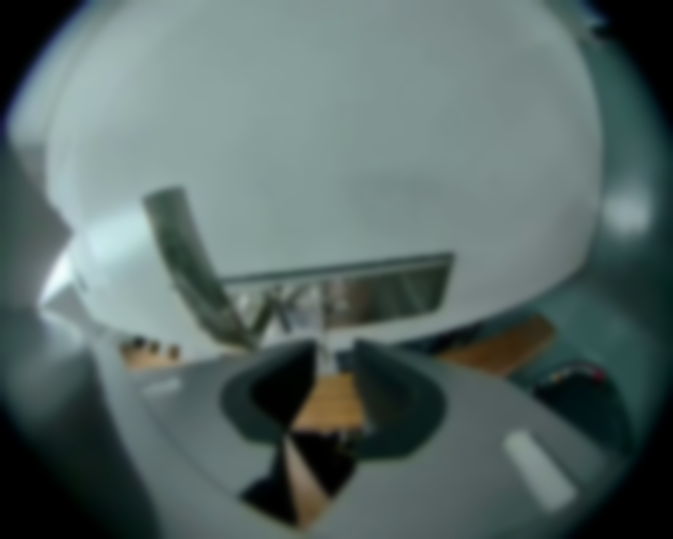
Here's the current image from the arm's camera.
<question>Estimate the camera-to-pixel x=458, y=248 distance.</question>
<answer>138 millimetres</answer>
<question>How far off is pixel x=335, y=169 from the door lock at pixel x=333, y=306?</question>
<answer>121 millimetres</answer>
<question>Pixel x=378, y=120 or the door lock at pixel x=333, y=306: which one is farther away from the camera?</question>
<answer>The door lock at pixel x=333, y=306</answer>
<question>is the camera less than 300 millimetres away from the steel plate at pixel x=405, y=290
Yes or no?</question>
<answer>Yes</answer>
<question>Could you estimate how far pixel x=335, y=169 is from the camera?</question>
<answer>106 millimetres</answer>
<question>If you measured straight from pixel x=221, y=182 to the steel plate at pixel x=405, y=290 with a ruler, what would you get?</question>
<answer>190 millimetres</answer>
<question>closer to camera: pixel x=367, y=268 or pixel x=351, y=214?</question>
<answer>Pixel x=351, y=214</answer>
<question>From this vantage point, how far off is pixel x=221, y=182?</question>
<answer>103 millimetres</answer>
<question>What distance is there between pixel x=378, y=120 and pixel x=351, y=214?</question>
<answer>75 millimetres</answer>
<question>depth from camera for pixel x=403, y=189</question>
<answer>113 millimetres</answer>
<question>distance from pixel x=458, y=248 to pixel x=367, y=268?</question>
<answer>98 millimetres</answer>
